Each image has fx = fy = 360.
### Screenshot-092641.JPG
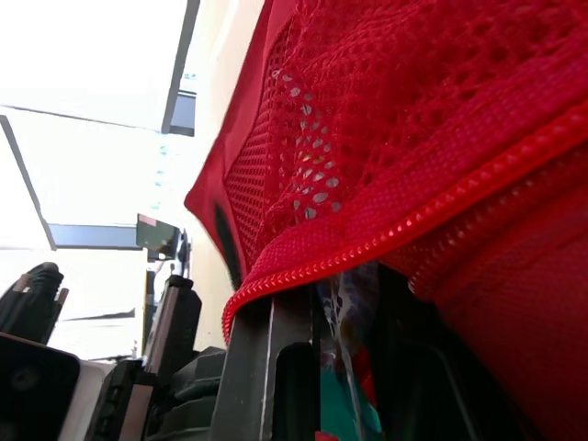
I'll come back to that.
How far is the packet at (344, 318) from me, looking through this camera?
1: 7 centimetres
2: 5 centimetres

1

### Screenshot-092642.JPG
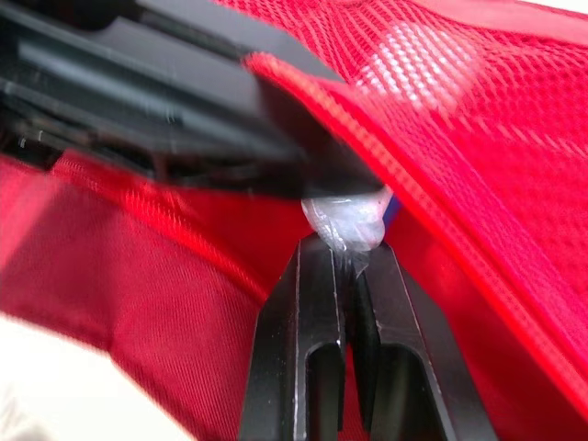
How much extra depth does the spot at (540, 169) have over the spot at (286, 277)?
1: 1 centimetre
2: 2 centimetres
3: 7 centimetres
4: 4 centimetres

2

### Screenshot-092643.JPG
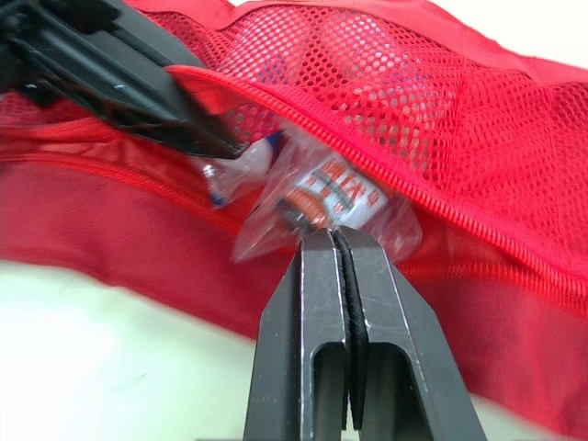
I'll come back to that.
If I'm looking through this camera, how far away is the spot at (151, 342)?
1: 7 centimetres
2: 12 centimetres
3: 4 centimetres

2

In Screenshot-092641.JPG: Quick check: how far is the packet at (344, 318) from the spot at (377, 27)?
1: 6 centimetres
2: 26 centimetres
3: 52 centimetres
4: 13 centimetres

1

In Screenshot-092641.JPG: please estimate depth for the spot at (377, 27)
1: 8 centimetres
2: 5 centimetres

1

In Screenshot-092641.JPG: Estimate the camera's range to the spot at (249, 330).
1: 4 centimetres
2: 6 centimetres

2

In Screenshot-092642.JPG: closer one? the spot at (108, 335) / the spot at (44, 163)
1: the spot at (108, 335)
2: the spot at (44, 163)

2

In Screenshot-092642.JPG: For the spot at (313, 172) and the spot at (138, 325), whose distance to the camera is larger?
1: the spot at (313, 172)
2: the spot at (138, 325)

2

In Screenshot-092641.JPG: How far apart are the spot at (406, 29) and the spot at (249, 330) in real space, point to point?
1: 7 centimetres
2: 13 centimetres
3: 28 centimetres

1

